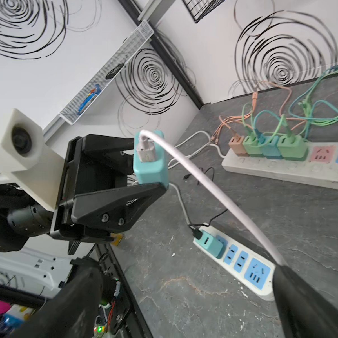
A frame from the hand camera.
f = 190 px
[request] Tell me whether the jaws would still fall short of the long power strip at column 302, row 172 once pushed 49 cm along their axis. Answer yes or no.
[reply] no
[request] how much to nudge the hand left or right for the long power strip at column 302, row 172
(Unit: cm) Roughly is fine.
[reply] right by 22 cm
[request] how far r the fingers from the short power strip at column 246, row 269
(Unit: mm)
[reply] 269 mm
